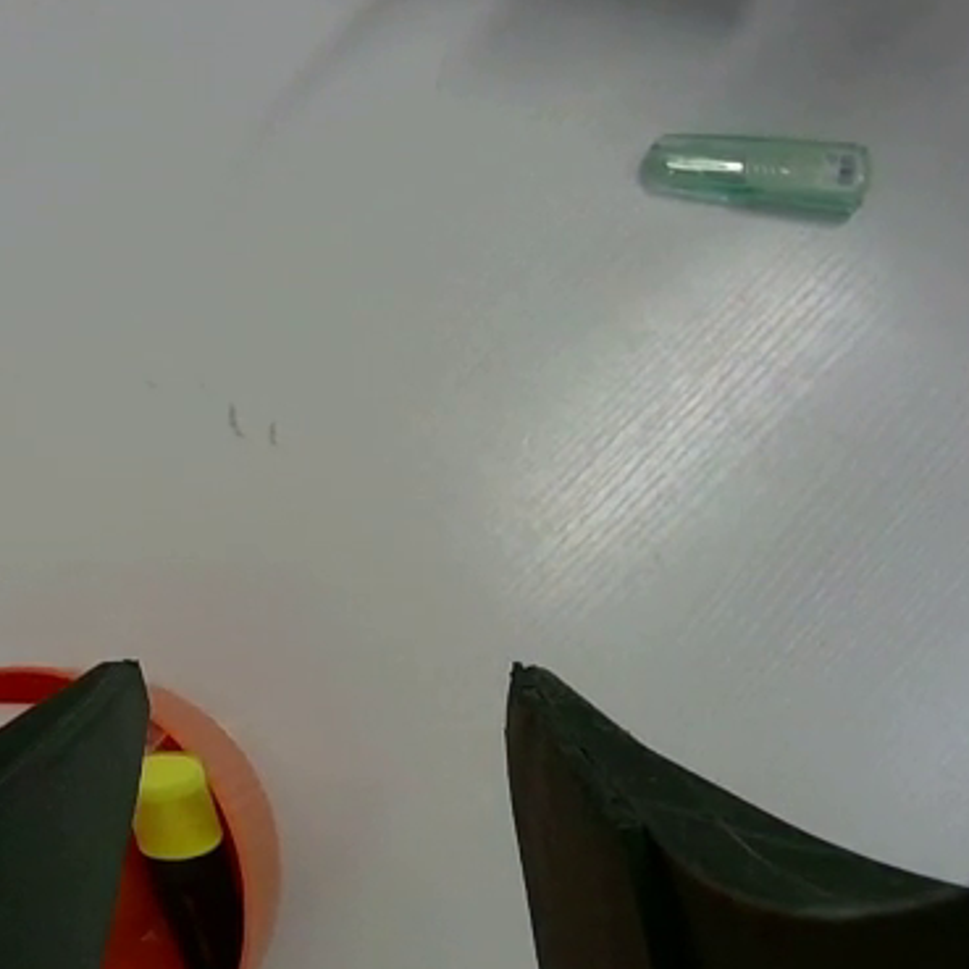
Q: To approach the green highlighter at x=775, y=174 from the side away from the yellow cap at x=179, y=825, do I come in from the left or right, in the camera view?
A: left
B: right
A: B
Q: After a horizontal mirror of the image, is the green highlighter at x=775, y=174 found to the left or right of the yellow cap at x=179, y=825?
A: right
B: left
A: B
